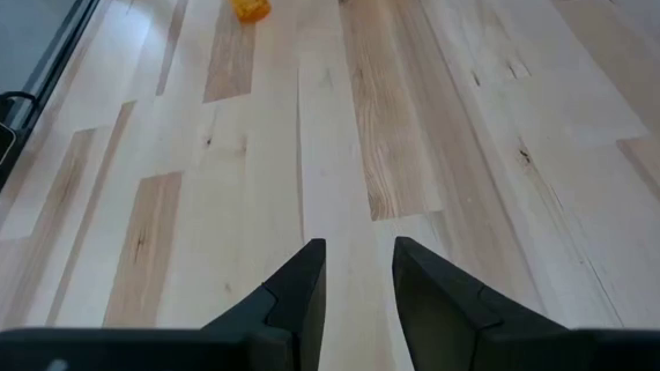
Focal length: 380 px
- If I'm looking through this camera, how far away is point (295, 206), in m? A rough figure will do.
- Approximately 0.25 meters
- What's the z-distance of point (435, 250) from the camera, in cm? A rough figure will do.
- Approximately 22 centimeters
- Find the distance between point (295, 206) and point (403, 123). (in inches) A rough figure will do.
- Approximately 4 inches
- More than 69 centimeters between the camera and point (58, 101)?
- No
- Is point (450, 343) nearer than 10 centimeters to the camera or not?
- Yes
